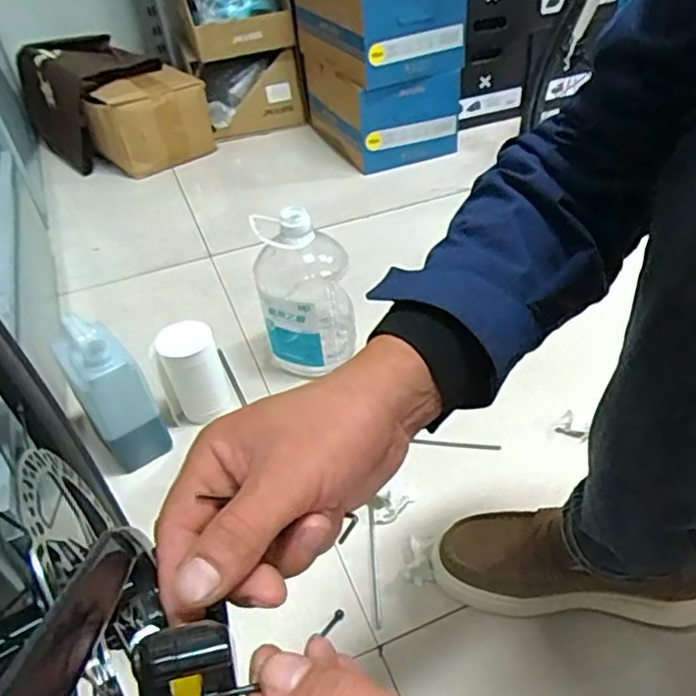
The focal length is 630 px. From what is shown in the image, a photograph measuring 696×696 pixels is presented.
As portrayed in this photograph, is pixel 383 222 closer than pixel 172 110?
Yes

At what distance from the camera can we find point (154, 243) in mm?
1188

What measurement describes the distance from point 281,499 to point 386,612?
43.5 cm

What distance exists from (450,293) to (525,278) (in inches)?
2.14

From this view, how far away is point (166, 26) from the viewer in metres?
1.488

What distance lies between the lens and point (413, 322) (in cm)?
33.2

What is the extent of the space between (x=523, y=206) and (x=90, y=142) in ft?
4.195

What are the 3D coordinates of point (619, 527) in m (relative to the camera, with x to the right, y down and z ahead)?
(0.212, 0.140, 0.470)

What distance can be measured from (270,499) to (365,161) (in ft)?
3.857

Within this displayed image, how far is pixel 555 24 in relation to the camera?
1.367m

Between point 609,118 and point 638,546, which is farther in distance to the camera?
point 638,546

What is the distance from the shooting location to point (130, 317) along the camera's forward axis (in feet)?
3.464

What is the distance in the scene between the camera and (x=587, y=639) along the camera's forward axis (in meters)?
0.598

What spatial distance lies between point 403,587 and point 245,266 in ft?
2.106

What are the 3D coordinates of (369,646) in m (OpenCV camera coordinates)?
(0.022, 0.299, 0.616)

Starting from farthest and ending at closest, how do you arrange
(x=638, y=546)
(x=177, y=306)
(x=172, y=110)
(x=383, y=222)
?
1. (x=172, y=110)
2. (x=383, y=222)
3. (x=177, y=306)
4. (x=638, y=546)

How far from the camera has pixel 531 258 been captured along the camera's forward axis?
0.362m

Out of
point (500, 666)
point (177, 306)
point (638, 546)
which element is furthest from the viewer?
point (177, 306)

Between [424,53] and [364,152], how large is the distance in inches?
8.72

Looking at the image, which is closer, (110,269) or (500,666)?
(500,666)

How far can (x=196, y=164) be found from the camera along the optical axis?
4.729 ft

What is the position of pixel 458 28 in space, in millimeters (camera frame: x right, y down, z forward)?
(219, -623, 1244)

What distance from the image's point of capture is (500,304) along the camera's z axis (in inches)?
13.66
